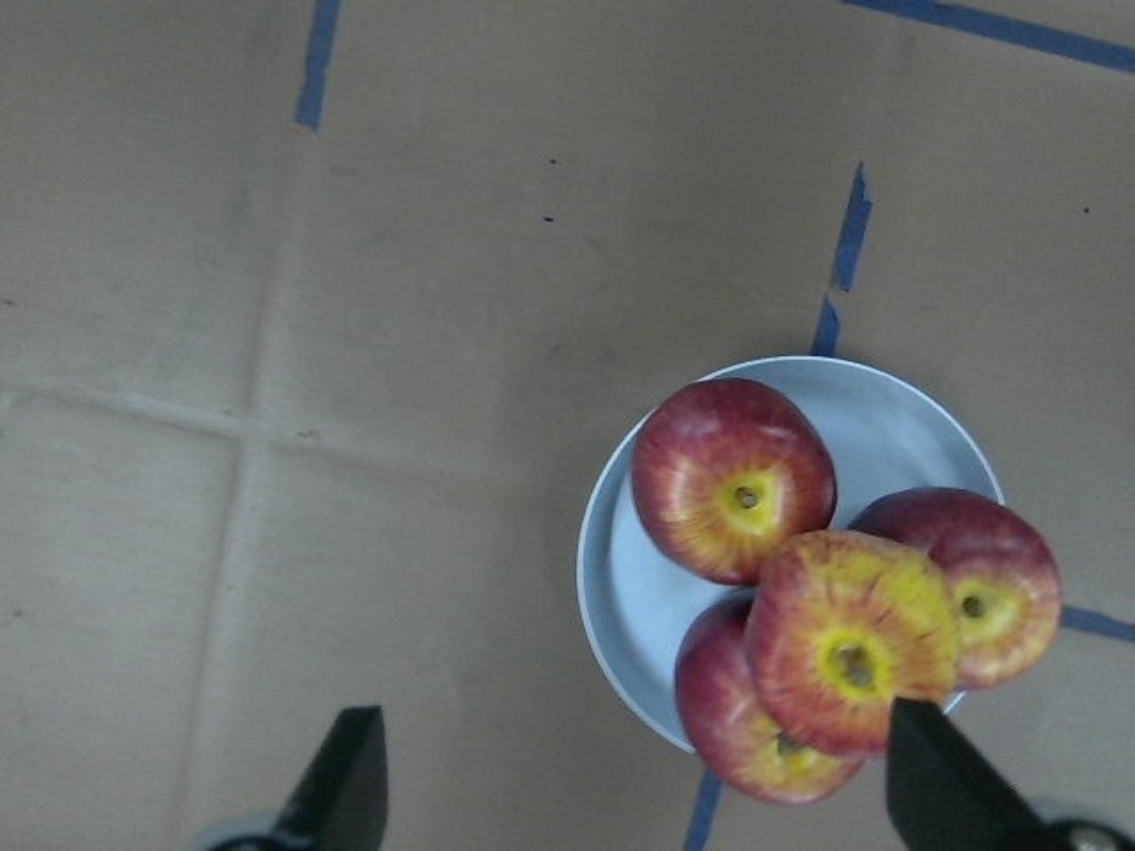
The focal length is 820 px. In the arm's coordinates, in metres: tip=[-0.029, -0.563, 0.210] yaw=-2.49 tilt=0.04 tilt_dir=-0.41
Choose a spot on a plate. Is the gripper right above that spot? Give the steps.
Plate: pixel (892, 442)
Going straight down, the gripper lands at: (610, 533)
Gap right in the image ≈ 0.123 m
Gap up in the image ≈ 0.038 m
Image right, in the arm's axes = (cos(yaw), sin(yaw)) = (cos(-2.49), sin(-2.49)) = (-0.795, -0.606)
Image up, in the arm's axes = (-sin(yaw), cos(yaw)) = (0.606, -0.795)
Move = gap right * image right + gap up * image up = 0.123 * (-0.795, -0.606) + 0.038 * (0.606, -0.795) = (-0.075, -0.105) m
Target = tip + move = (-0.029, -0.563) + (-0.075, -0.105) = (-0.104, -0.668) m
Distance to move = sqrt((-0.075)^2 + (-0.105)^2) = 0.129 m
Lined up (within 0.02 m)? 0.129 >= 0.02, so no
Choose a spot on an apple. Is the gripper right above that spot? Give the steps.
Apple: pixel (731, 468)
Going straight down, the gripper lands at: (610, 533)
Gap right in the image ≈ 0.042 m
Gap up in the image ≈ 0.035 m
Image right, in the arm's axes = (cos(yaw), sin(yaw)) = (cos(-2.49), sin(-2.49)) = (-0.795, -0.606)
Image up, in the arm's axes = (-sin(yaw), cos(yaw)) = (0.606, -0.795)
Move = gap right * image right + gap up * image up = 0.042 * (-0.795, -0.606) + 0.035 * (0.606, -0.795) = (-0.012, -0.053) m
Target = tip + move = (-0.029, -0.563) + (-0.012, -0.053) = (-0.041, -0.616) m
Distance to move = sqrt((-0.012)^2 + (-0.053)^2) = 0.054 m
Lined up (within 0.02 m)? 0.054 >= 0.02, so no
